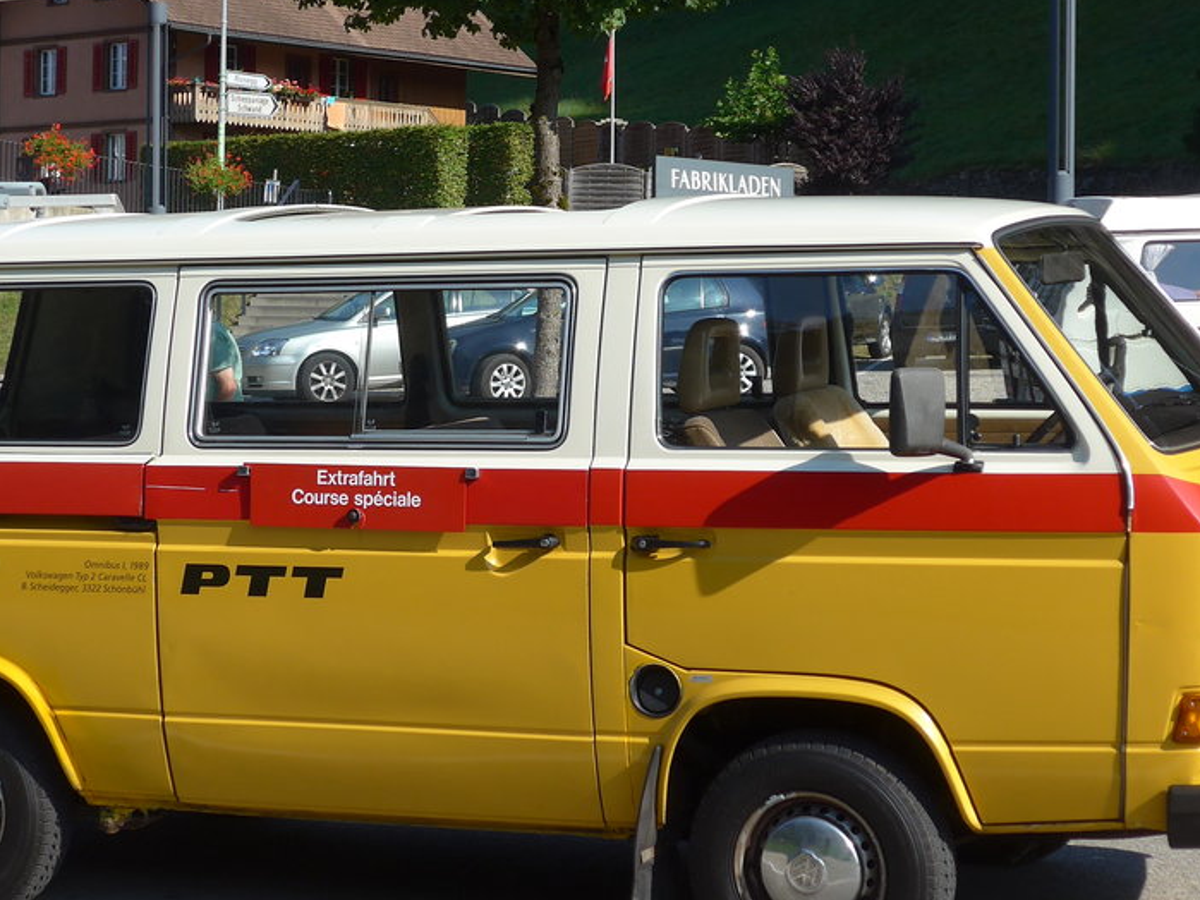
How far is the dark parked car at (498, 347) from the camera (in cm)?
649.2
